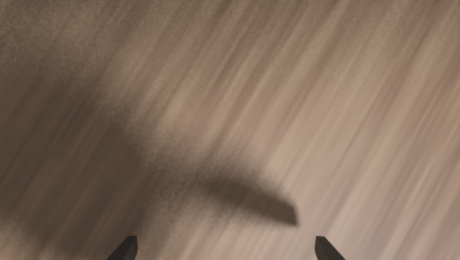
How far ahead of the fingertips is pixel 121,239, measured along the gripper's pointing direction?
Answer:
That'd be 0.8cm.
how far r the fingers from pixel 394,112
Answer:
Close to 10.8cm.
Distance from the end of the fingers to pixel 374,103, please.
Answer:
Around 10.2cm, I'd say.
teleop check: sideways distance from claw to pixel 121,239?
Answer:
Estimate: 5.1cm to the left.
